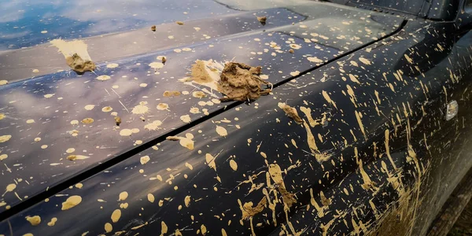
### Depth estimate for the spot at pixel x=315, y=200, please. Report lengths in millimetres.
Relative to the camera, the spot at pixel x=315, y=200 sits at a depth of 701 mm.

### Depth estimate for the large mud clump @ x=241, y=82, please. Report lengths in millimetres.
Relative to the camera, the large mud clump @ x=241, y=82 sits at a depth of 733 mm.

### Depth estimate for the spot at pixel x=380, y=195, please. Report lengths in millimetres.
Relative to the camera, the spot at pixel x=380, y=195 sits at a depth of 791 mm.

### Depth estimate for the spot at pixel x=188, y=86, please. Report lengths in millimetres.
Relative to the camera, the spot at pixel x=188, y=86 sits at a depth of 723 mm.

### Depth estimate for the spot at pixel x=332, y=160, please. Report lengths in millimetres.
Relative to the camera, the spot at pixel x=332, y=160 sits at a depth of 727 mm.

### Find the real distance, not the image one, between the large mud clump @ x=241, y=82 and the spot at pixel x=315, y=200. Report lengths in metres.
The segment joining the large mud clump @ x=241, y=82 and the spot at pixel x=315, y=200 has a length of 0.232 m.

